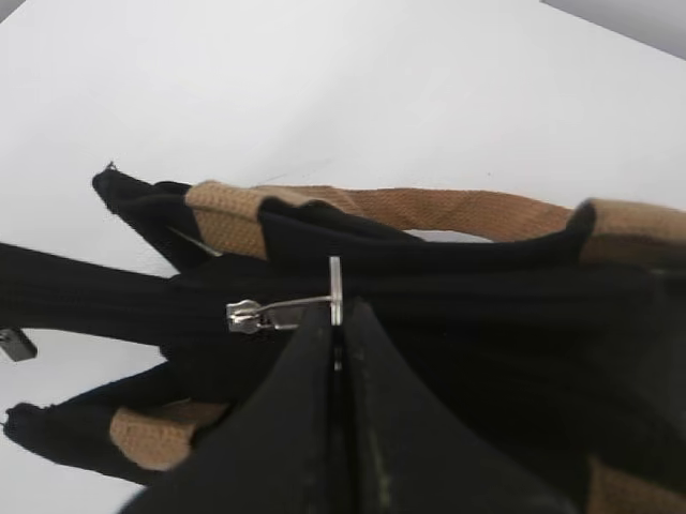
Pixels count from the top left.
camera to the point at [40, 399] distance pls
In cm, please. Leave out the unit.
37.5

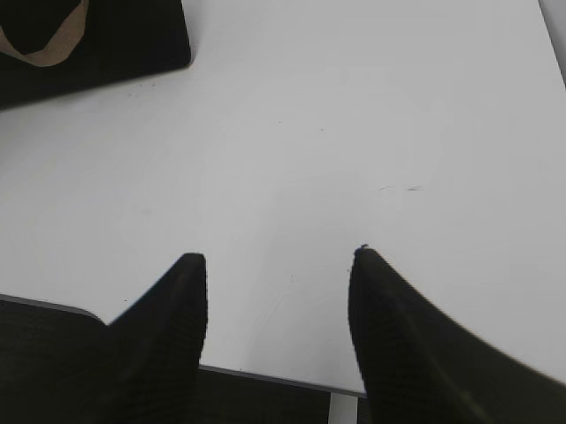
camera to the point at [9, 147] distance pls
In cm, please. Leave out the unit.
36.1

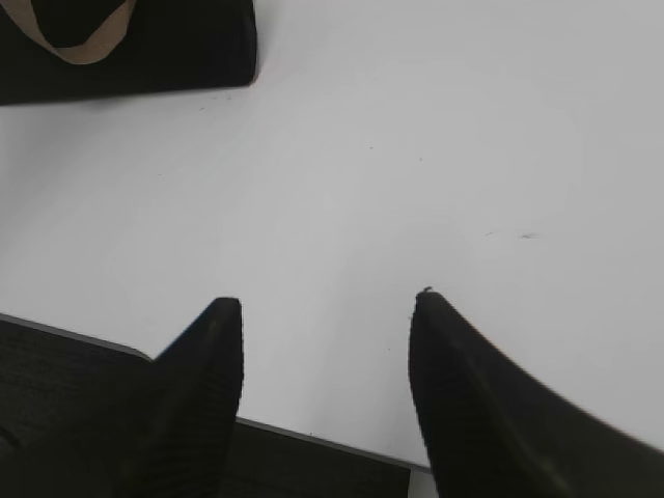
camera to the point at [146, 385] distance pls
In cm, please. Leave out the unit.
8.0

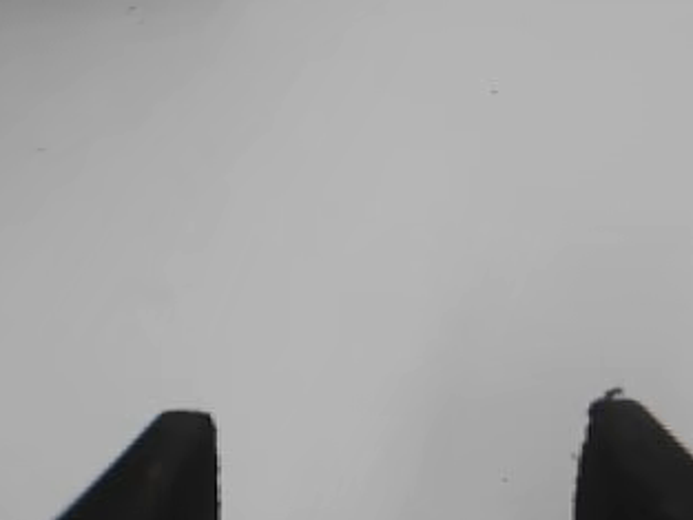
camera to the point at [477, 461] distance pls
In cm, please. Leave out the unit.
32.0

